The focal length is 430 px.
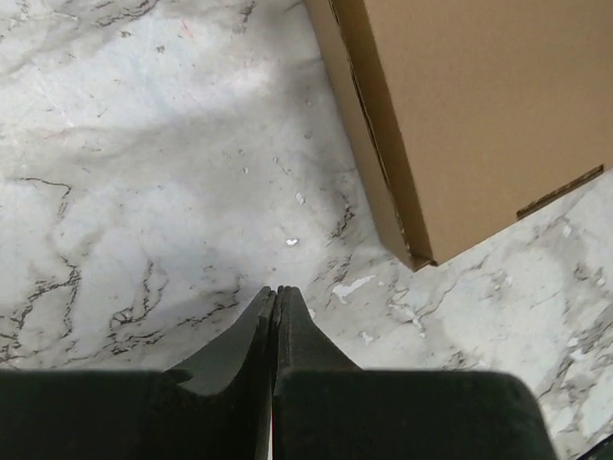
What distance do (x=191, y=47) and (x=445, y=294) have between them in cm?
14.9

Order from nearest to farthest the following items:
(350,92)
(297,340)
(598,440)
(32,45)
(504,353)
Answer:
1. (297,340)
2. (32,45)
3. (350,92)
4. (504,353)
5. (598,440)

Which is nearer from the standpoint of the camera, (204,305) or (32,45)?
(32,45)

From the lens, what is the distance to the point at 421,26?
136 millimetres

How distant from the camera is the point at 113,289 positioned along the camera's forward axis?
144 mm

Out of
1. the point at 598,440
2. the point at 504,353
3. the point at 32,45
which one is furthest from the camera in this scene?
the point at 598,440

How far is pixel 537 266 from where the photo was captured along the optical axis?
8.73 inches

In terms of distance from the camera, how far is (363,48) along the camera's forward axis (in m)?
0.137

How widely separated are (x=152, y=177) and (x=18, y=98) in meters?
0.044

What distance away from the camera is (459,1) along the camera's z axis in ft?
0.459

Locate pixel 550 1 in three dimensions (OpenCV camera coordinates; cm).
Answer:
(8.6, -8.1, 15.4)

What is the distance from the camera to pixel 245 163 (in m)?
0.155

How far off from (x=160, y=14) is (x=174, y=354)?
11.7cm

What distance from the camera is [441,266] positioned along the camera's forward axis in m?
0.198

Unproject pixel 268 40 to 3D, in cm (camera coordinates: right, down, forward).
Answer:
(-1.3, -6.6, 15.2)

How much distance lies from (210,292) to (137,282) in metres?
0.026

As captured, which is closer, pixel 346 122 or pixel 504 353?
pixel 346 122

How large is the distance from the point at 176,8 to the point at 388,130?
0.079 m

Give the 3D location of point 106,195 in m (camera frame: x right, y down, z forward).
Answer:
(-0.066, -0.011, 0.139)

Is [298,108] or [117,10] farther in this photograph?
[298,108]

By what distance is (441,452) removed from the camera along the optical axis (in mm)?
29

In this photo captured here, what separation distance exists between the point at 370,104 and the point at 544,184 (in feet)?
0.257

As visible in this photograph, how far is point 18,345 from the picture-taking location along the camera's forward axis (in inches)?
5.35
